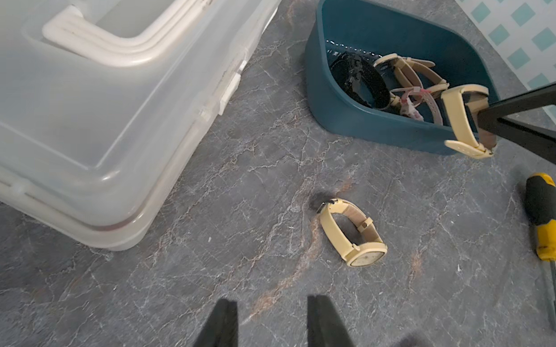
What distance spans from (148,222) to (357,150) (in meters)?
0.245

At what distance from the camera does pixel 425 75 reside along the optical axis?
412mm

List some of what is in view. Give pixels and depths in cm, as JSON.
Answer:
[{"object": "watch", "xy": [460, 116], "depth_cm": 28.7}]

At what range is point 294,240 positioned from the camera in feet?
0.920

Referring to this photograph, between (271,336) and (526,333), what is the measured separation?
27.8 cm

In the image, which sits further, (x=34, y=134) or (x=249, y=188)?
(x=249, y=188)

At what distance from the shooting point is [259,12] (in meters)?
0.239

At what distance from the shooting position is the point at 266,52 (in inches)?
14.14

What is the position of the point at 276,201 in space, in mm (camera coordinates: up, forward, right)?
(-23, 289, -2)

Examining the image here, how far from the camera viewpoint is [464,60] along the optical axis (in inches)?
16.41

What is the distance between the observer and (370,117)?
11.44 inches

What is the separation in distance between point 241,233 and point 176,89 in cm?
14.5

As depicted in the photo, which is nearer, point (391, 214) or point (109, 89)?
point (109, 89)

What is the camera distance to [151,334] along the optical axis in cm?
21.7

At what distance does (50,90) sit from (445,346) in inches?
13.94

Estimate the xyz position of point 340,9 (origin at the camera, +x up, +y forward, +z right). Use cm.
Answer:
(19.0, 35.8, 7.7)

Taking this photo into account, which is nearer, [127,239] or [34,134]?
[34,134]

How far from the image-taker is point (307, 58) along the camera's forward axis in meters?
0.345
